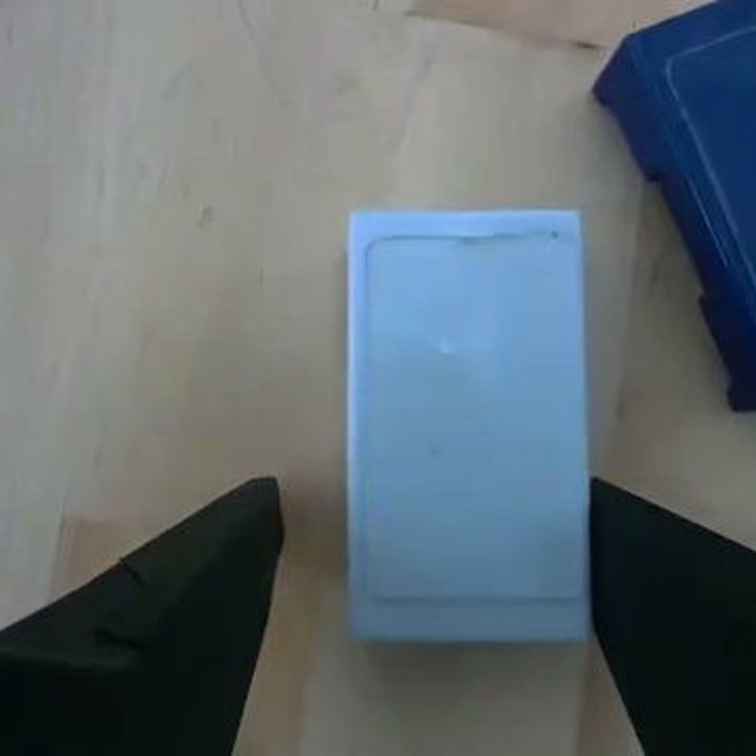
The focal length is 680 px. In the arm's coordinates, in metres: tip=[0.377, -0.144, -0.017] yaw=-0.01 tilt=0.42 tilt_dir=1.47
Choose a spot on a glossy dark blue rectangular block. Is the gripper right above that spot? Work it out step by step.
Glossy dark blue rectangular block: at (740, 87)
Going straight down, the gripper lands at: (427, 503)
Error right in the picture ≈ 0.045 m
Error up in the picture ≈ 0.062 m
Picture right, in the arm's axes = (cos(yaw), sin(yaw)) = (cos(-0.01), sin(-0.01)) = (1.000, -0.010)
Picture up, in the arm's axes = (-sin(yaw), cos(yaw)) = (0.010, 1.000)
Move = error right × picture right + error up × picture up = 0.045 × (1.000, -0.010) + 0.062 × (0.010, 1.000) = (0.046, 0.062) m
New position = tip + move = (0.377, -0.144) + (0.046, 0.062) = (0.423, -0.082) m
Length of the move = √(0.046² + 0.062²) = 0.077 m
Lined up (within 0.02 m)? 0.077 ≥ 0.02, so no
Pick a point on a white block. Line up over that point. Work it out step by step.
White block: at (469, 389)
Going straight down, the gripper lands at: (427, 503)
Error right in the picture ≈ 0.004 m
Error up in the picture ≈ 0.017 m
Picture right, in the arm's axes = (cos(yaw), sin(yaw)) = (cos(-0.01), sin(-0.01)) = (1.000, -0.010)
Picture up, in the arm's axes = (-sin(yaw), cos(yaw)) = (0.010, 1.000)
Move = error right × picture right + error up × picture up = 0.004 × (1.000, -0.010) + 0.017 × (0.010, 1.000) = (0.004, 0.017) m
New position = tip + move = (0.377, -0.144) + (0.004, 0.017) = (0.381, -0.127) m
Length of the move = √(0.004² + 0.017²) = 0.017 m
Lined up already (within 0.02 m)? 0.017 < 0.02, so yes
